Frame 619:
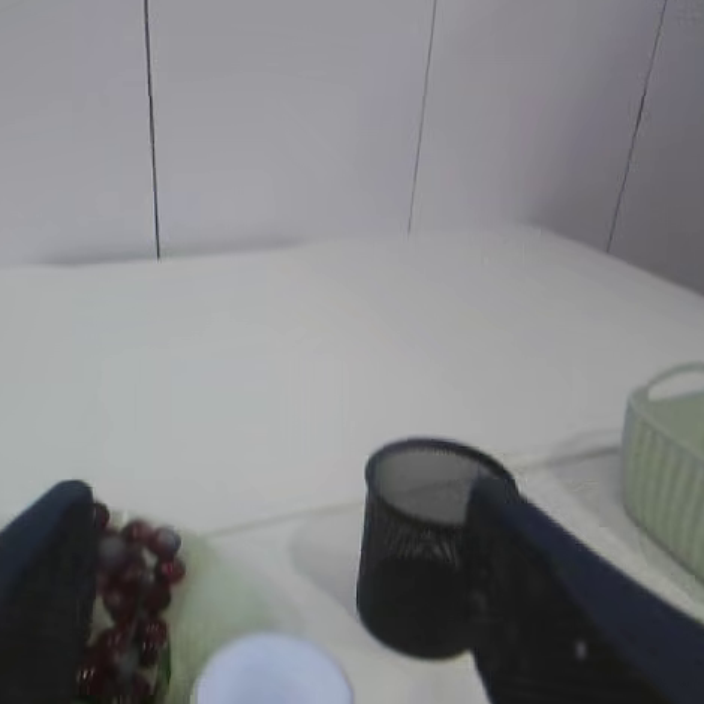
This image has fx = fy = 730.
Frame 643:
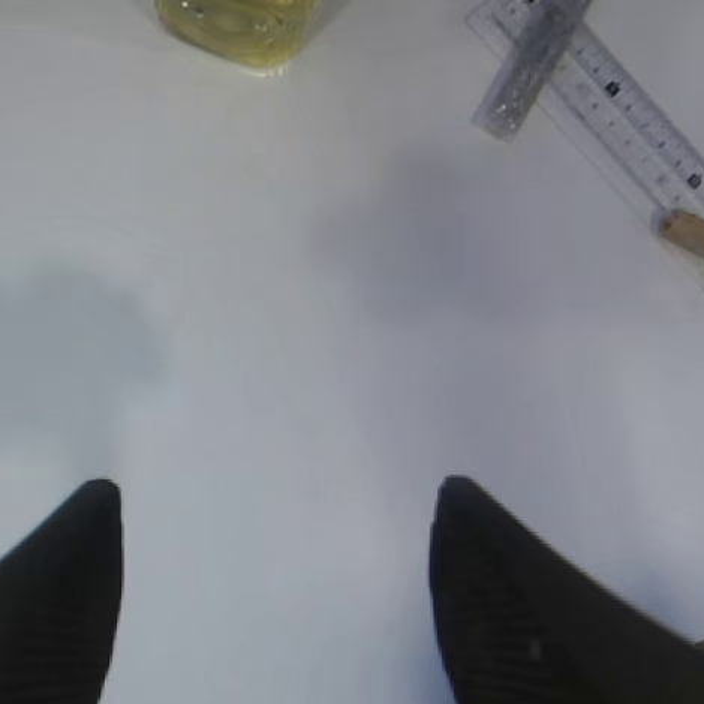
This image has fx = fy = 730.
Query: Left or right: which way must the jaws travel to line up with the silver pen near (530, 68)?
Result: right
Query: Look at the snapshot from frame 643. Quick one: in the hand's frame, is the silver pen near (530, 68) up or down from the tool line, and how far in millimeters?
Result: up: 65 millimeters
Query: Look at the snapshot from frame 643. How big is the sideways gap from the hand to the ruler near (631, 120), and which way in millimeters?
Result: right: 152 millimeters
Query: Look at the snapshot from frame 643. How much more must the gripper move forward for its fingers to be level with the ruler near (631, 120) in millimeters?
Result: about 227 millimeters
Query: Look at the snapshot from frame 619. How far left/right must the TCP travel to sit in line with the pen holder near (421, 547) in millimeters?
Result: right: 81 millimeters
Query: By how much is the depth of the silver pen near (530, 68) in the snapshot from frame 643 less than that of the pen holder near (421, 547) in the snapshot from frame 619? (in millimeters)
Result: 85 millimeters
